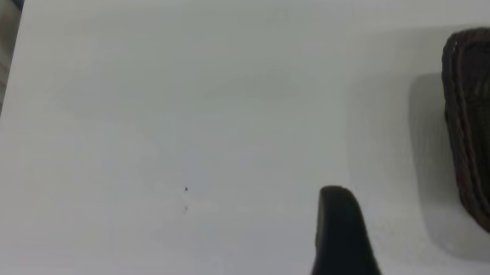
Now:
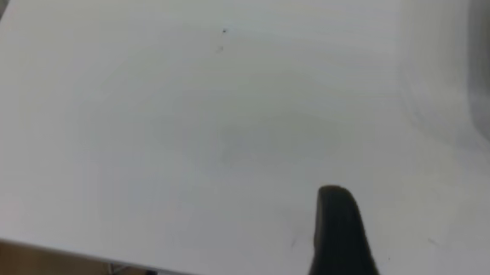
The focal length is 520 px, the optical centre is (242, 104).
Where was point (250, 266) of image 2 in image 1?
out of view
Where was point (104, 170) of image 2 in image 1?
out of view
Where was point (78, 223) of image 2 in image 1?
out of view
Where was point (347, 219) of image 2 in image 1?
on the gripper
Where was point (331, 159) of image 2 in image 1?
out of view
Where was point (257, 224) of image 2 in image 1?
out of view
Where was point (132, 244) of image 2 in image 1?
out of view
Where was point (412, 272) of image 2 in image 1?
out of view
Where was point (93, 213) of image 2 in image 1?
out of view
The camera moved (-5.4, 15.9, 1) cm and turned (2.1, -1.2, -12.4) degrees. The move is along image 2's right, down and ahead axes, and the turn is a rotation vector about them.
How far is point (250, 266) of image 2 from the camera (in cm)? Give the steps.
Match in image 1: out of view, so can't triangulate
Estimated depth ≈ 39.3 cm
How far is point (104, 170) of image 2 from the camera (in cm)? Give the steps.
Match in image 1: out of view, so can't triangulate
Estimated depth ≈ 42.9 cm
